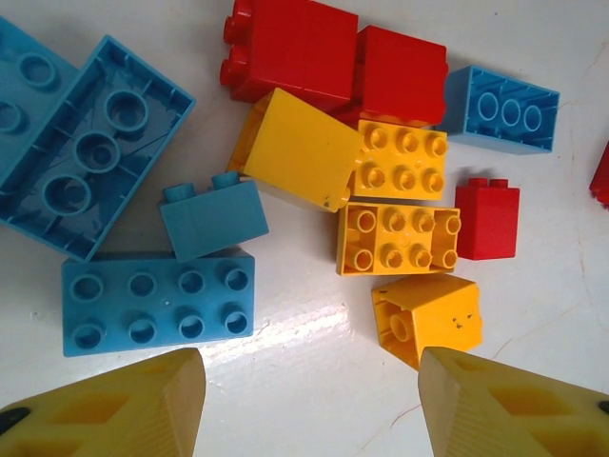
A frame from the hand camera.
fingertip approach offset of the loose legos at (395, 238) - 0.079 m
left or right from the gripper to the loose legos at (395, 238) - Right
